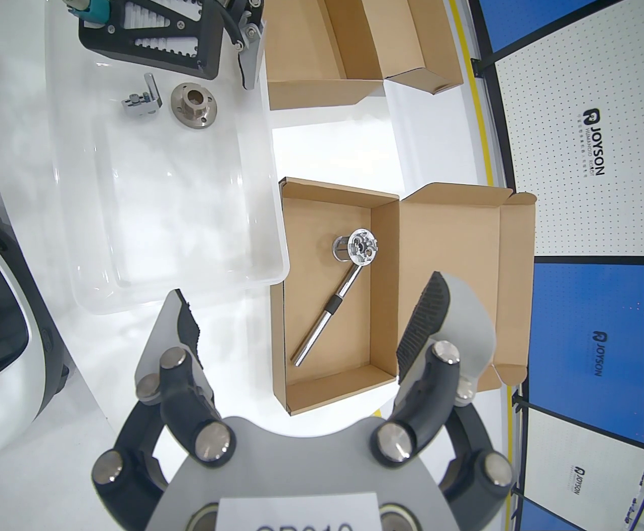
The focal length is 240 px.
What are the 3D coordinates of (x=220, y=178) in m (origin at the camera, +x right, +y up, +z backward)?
(-0.141, 0.117, -0.323)

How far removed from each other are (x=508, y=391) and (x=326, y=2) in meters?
3.290

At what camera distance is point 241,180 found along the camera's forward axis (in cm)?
33.6

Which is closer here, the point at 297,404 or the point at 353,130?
the point at 297,404

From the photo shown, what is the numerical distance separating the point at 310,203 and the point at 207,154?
0.165 m

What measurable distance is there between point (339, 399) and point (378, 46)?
55.8cm

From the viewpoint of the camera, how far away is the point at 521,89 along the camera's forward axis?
1455 mm

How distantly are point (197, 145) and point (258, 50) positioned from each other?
0.487ft

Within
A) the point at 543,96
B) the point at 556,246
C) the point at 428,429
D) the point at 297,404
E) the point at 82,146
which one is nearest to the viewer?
the point at 428,429

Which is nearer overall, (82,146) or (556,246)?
(82,146)

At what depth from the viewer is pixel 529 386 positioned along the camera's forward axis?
7.096 ft

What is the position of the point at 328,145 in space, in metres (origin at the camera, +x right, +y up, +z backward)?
(0.008, 0.204, -0.408)

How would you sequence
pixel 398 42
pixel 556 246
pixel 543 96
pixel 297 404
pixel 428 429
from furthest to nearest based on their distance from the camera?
pixel 556 246, pixel 543 96, pixel 398 42, pixel 297 404, pixel 428 429

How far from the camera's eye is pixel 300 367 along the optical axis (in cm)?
40.2

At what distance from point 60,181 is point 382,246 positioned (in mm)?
442

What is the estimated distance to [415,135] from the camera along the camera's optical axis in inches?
56.72

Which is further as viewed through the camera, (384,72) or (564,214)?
(564,214)

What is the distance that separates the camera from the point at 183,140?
0.973 feet

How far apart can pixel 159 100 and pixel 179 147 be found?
0.055 m

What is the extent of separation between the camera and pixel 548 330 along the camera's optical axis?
74.28 inches

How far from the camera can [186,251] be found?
0.307 metres

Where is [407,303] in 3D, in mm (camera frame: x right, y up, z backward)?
(143, -68, -418)

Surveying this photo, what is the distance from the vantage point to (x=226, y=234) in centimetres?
33.1
